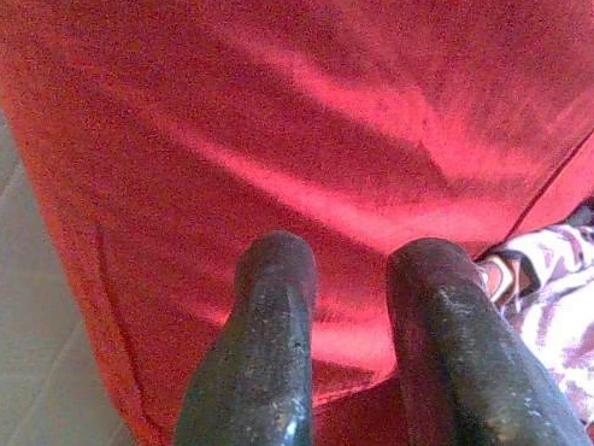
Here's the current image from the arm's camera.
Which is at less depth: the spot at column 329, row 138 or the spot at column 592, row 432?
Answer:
The spot at column 329, row 138.
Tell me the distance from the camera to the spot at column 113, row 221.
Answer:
0.197m.
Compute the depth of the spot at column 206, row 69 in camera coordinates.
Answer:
0.150m.
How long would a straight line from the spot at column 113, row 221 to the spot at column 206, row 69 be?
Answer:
0.081m.
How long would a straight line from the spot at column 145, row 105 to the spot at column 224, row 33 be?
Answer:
0.036m.
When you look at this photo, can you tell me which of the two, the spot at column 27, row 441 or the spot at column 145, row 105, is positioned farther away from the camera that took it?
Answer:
The spot at column 27, row 441.
